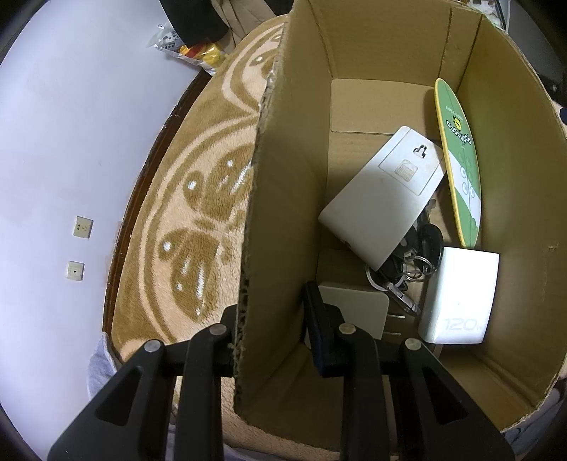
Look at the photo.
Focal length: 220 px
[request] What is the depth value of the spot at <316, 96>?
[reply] 122 mm, roughly.
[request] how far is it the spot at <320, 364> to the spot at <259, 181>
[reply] Around 65 mm.
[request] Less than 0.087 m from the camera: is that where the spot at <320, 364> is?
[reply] yes
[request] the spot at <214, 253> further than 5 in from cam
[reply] yes
